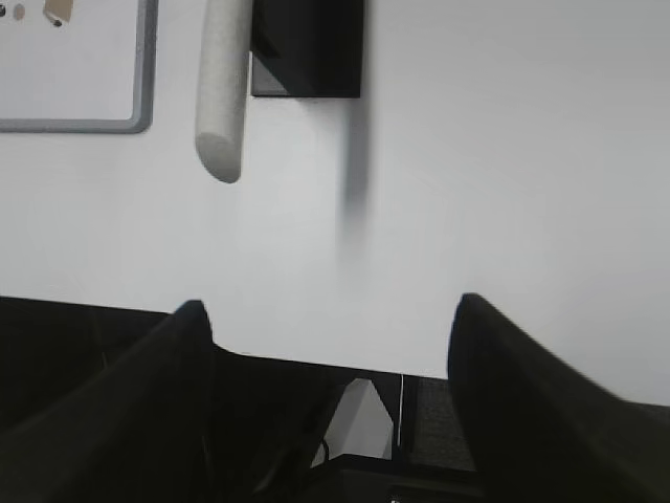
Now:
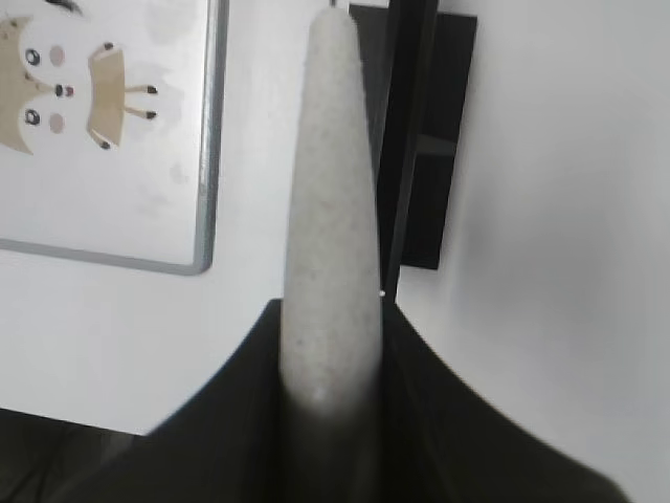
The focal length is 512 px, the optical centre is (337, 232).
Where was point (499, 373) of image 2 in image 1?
[432, 199]
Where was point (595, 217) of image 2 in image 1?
[501, 28]
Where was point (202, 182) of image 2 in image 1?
[140, 44]
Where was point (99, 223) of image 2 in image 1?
[50, 95]
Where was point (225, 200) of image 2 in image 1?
[162, 61]
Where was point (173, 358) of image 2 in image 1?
[115, 223]
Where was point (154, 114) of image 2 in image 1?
out of view
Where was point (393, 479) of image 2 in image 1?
on the gripper
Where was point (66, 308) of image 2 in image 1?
[18, 184]
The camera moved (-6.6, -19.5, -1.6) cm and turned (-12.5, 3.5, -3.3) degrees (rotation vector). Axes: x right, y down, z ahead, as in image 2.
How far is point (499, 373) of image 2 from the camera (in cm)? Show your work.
Match in image 1: (432, 199)
Lens distortion: small
With the camera's turn undone = (432, 199) rotated by (12.5, -3.5, 3.3) degrees = (408, 89)
Shift in y = 89 - 373 = -284 px
Pixels from centre = 89 - 232 = -143 px
Depth = (focal length × move down - pixels from centre × move ahead) / shift = (512 × (-19.5) - (-143) × (-1.6)) / (-284) = (-9984 - 228.8) / (-284) = -10212.8 / (-284) = 36.0 cm
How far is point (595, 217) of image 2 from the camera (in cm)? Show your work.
Match in image 1: (501, 28)
Lens distortion: small
With the camera's turn undone = (501, 28) rotated by (12.5, -3.5, 3.3) degrees = (500, -100)
Shift in y = -100 - 217 = -317 px
Pixels from centre = -100 - 232 = -332 px
Depth = (focal length × move down - pixels from centre × move ahead) / shift = (512 × (-19.5) - (-332) × (-1.6)) / (-317) = (-9984 - 531.2) / (-317) = -10515.2 / (-317) = 33.2 cm
